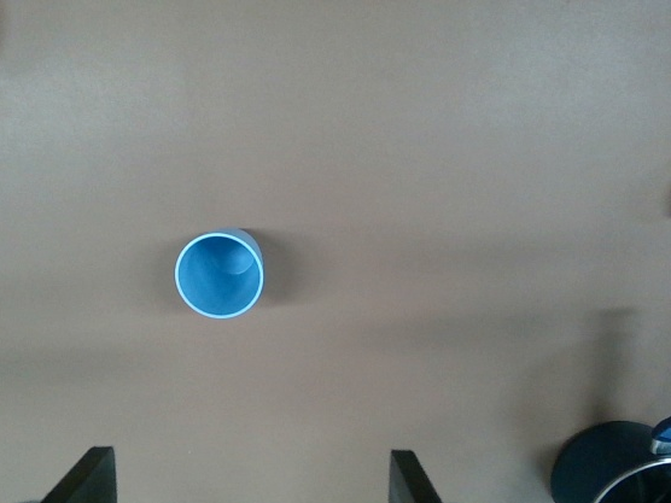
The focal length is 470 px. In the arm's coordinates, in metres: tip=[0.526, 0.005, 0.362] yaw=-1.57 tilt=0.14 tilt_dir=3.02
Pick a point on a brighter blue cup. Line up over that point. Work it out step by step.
Brighter blue cup: pixel (219, 268)
Where the gripper would land: (280, 261)
Offset right in the picture ~ -0.068 m
Offset up in the picture ~ -0.007 m
Picture right, in the arm's axes = (cos(yaw), sin(yaw)) = (cos(-1.57), sin(-1.57)) = (0.001, -1.000)
Picture up, in the arm's axes = (-sin(yaw), cos(yaw)) = (1.000, 0.001)
Move = offset right * picture right + offset up * picture up = -0.068 * (0.001, -1.000) + (-0.007) * (1.000, 0.001) = (-0.007, 0.068) m
Goal = tip + move = (0.526, 0.005) + (-0.007, 0.068) = (0.519, 0.073) m
Distance to move = sqrt((-0.007)**2 + 0.068**2) = 0.068 m
Already lined up (within 0.02 m)? 0.068 >= 0.02, so no
